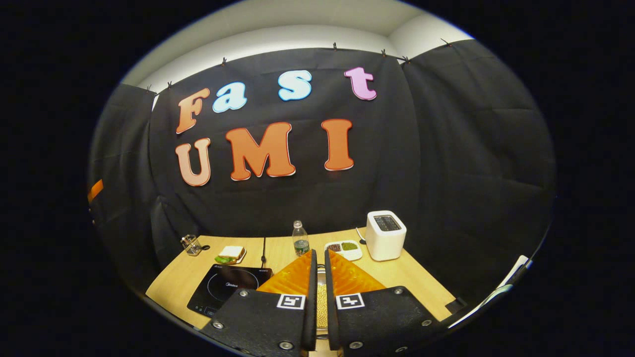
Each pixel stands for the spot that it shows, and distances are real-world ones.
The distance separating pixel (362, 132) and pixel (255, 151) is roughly 531 mm.
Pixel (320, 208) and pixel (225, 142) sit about 618 mm from each other.
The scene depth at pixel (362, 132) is 726 mm.
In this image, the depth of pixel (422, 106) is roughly 668 mm.
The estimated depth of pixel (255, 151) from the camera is 690 mm.
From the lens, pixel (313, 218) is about 792 mm away.
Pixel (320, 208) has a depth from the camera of 786 mm.
